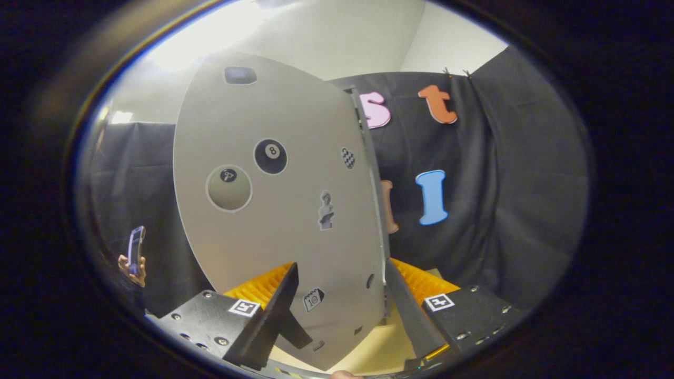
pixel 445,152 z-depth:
69.3cm
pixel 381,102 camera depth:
69.7cm
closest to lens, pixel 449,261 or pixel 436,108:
pixel 436,108
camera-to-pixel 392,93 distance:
67.9cm
